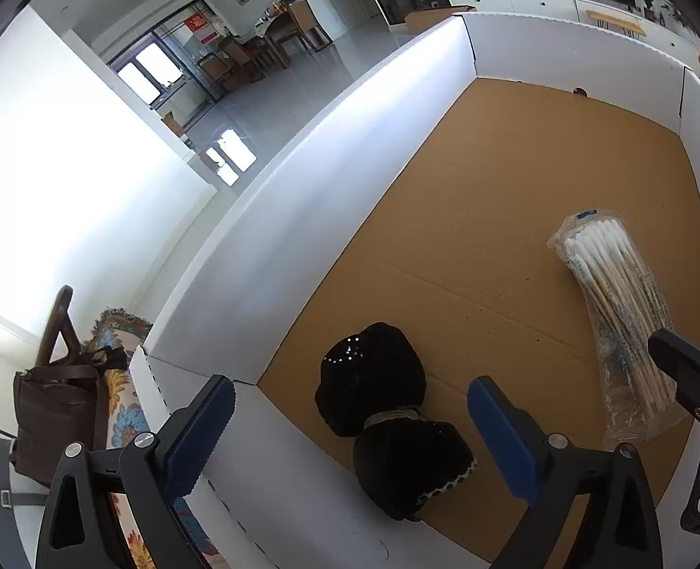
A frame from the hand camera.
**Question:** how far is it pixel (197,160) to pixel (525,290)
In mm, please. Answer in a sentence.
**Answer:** Measured in 3D, the distance from pixel (197,160) to pixel (525,290) is 2897 mm.

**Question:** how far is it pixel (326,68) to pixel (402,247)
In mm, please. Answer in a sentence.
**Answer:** Measured in 3D, the distance from pixel (326,68) to pixel (402,247) is 2843 mm.

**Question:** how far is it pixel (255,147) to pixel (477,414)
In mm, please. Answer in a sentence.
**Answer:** Measured in 3D, the distance from pixel (255,147) to pixel (477,414) is 2095 mm.

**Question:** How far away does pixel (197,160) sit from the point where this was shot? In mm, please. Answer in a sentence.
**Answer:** Seen from the camera, pixel (197,160) lies at a depth of 2298 mm.

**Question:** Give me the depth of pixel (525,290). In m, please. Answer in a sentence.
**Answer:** From where the picture was taken, pixel (525,290) is about 0.144 m away.

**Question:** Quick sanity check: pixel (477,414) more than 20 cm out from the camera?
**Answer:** No.

